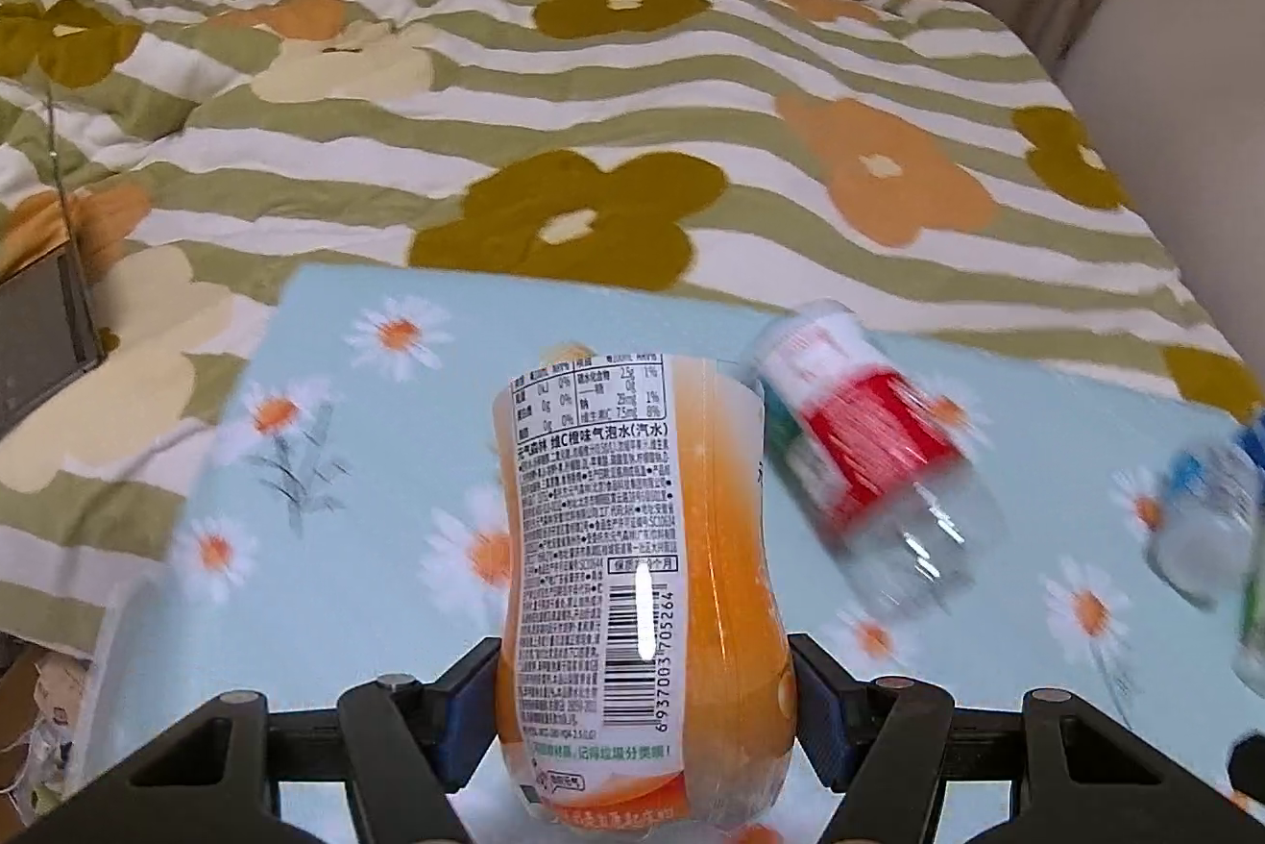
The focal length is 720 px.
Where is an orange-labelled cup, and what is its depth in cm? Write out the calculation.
Pixel: (642, 574)
Opposite edges: (643, 354), (647, 828)
Size in pixels = √((647 - 643)² + (828 - 354)²) = 474 px
Physical size ≈ 8.3 cm
Distance from the camera = focal length × physical size / size in pixels = 720 × 8.3 / 474 = 12.6 cm
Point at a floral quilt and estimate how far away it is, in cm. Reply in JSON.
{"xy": [565, 112], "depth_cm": 74.2}
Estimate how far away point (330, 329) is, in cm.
32.9
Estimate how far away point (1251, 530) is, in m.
0.276
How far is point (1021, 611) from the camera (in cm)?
29.9
